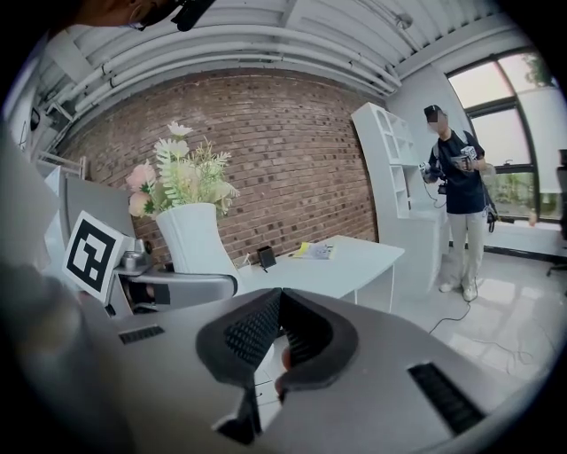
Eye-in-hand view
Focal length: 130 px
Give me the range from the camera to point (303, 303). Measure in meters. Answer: 0.081
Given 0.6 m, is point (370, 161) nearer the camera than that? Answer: no
